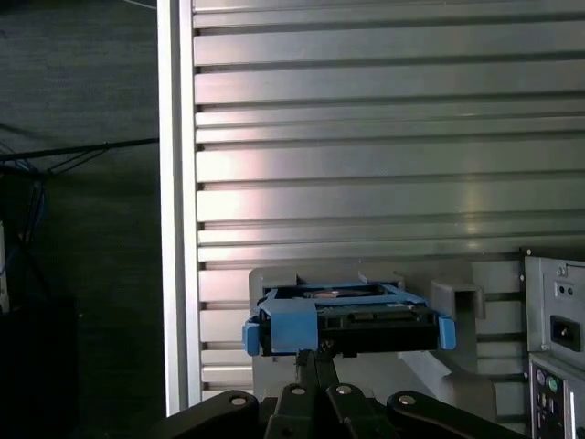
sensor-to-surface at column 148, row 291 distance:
1.189 m
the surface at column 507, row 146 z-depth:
0.357 m
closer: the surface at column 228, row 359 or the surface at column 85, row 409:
the surface at column 228, row 359
